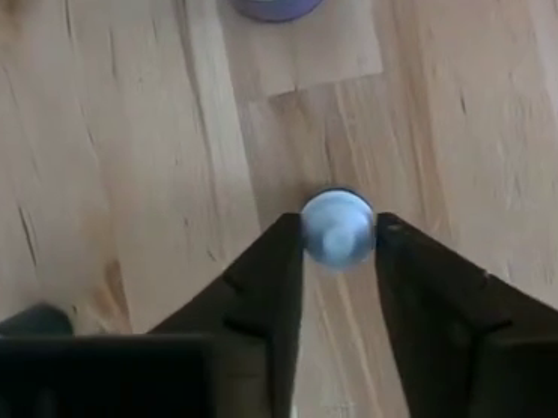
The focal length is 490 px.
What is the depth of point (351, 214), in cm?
10.3
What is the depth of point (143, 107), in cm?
14.8
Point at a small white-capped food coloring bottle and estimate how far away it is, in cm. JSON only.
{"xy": [336, 226], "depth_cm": 10.2}
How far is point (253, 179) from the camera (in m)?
0.145
